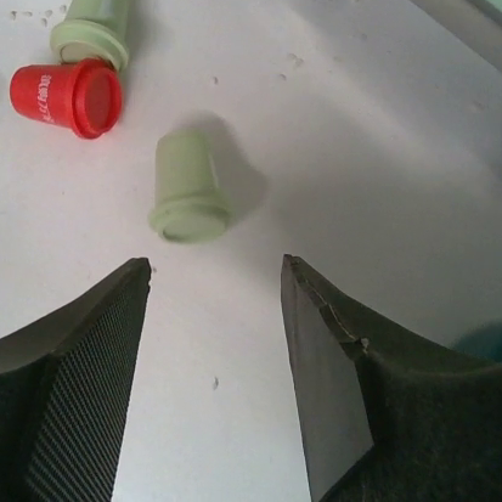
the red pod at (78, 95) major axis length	5.0 centimetres
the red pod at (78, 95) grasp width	2.7 centimetres
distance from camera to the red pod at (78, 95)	20.4 centimetres
